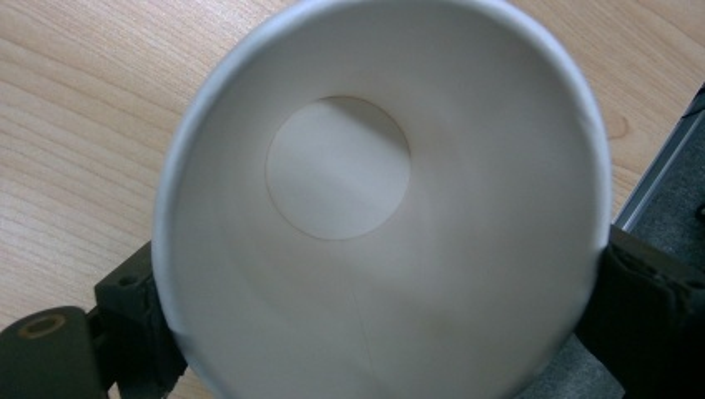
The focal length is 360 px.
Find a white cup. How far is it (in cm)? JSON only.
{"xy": [383, 211], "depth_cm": 15.2}
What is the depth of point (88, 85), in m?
0.139
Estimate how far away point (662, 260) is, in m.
0.066
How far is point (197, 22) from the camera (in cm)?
13.9
